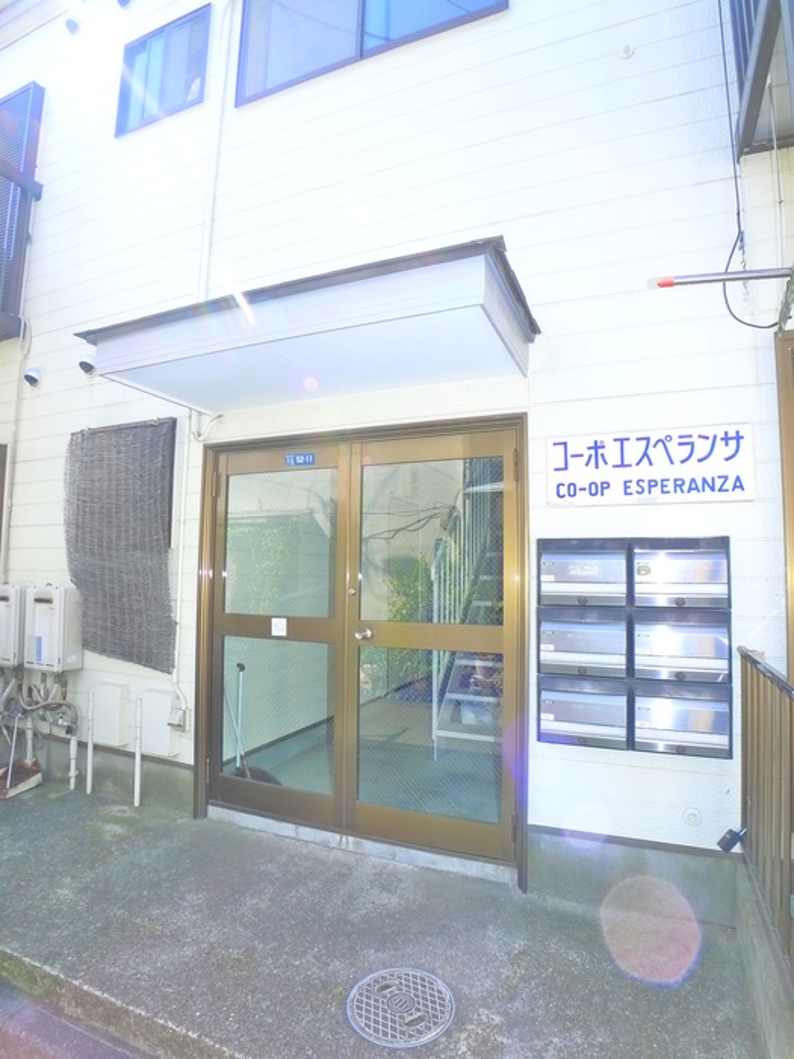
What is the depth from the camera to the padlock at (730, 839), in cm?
266.3
